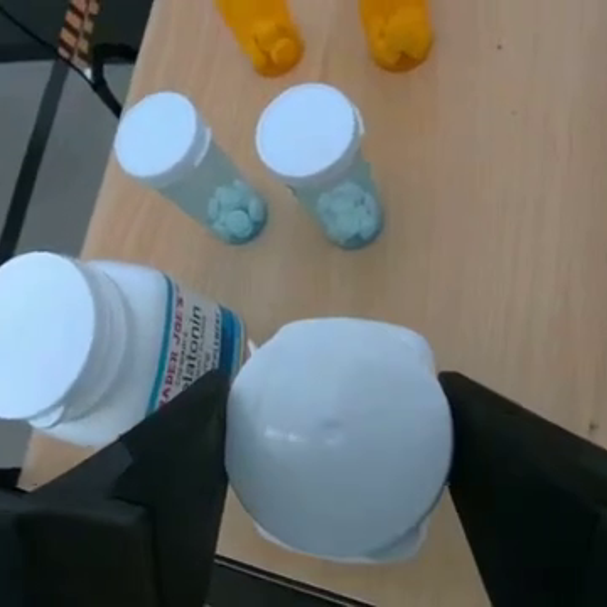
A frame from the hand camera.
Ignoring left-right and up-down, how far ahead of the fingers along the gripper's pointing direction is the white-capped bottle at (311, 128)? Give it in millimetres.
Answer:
47 mm.
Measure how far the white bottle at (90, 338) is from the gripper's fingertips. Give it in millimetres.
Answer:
54 mm.
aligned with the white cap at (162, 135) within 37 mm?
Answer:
No.
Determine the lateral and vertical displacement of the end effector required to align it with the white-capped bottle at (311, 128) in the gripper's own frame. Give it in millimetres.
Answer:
Left by 4 mm, up by 51 mm.
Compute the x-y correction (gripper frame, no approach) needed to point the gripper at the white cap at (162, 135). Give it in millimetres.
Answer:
Left by 44 mm, up by 49 mm.
